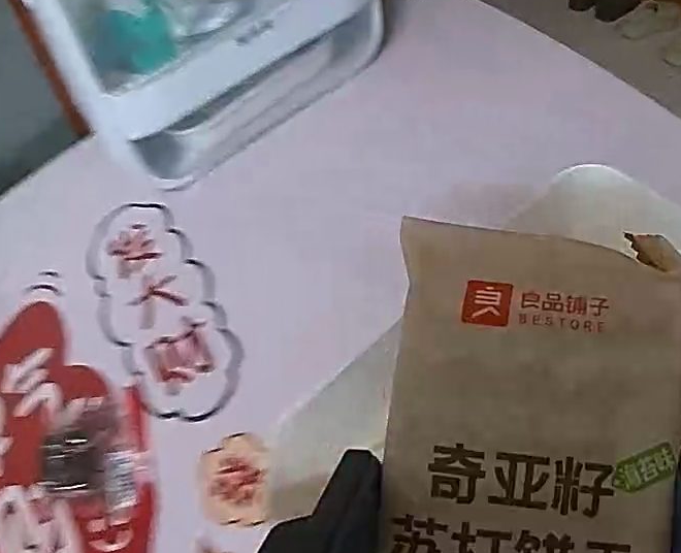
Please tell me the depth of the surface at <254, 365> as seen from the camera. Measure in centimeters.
38.5cm

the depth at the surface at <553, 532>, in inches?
4.0in

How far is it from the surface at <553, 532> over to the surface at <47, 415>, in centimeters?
39.0cm

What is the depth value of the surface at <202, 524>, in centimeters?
33.1cm

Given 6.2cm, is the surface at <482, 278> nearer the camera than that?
no

